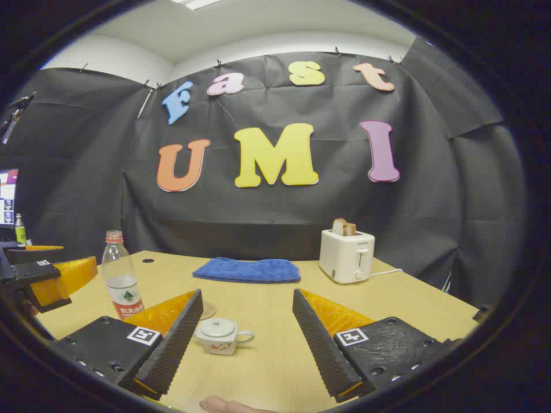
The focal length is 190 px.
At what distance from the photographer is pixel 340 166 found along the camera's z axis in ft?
2.474

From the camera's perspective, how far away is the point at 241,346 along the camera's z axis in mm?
235

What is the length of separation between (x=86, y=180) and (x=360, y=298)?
1415mm

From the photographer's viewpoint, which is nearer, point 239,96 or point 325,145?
point 325,145

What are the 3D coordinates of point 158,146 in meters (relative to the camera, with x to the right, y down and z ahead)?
(-0.696, -0.447, 0.956)

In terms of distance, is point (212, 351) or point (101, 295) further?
point (101, 295)

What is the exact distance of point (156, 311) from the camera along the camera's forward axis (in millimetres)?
80

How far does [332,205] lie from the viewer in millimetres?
766

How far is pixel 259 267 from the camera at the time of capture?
669 mm

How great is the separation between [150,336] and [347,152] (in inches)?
33.65

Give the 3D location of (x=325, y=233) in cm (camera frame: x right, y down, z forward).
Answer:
(18.9, 10.8, 68.8)

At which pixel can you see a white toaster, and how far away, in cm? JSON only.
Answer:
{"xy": [346, 255], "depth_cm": 51.7}

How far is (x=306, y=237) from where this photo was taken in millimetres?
791

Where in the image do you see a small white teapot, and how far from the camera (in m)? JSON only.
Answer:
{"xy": [221, 335], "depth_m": 0.197}

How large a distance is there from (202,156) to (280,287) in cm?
77.2

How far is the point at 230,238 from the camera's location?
0.841 meters

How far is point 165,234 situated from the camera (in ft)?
2.925

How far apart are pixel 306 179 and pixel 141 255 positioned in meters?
0.928

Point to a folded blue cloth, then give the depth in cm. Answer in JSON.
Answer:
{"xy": [249, 269], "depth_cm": 64.7}

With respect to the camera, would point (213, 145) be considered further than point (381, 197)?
Yes
